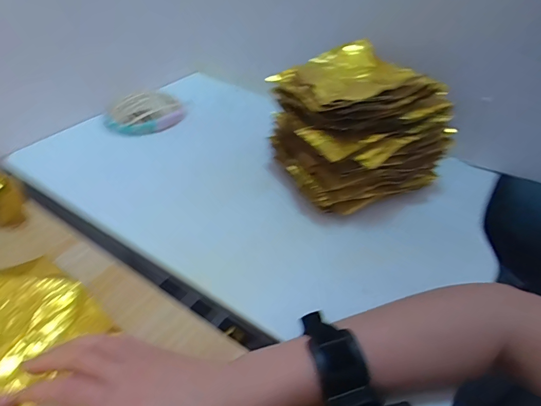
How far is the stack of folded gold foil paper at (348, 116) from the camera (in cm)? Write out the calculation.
Edges: (273, 130), (456, 130)
Physical size ≈ 22.4 cm
Size in pixels = 456 − 273 = 183 px
Focal length ≈ 400 px
Distance = focal length × physical size ÷ size in pixels = 400 × 22.4 ÷ 183 = 49.0 cm
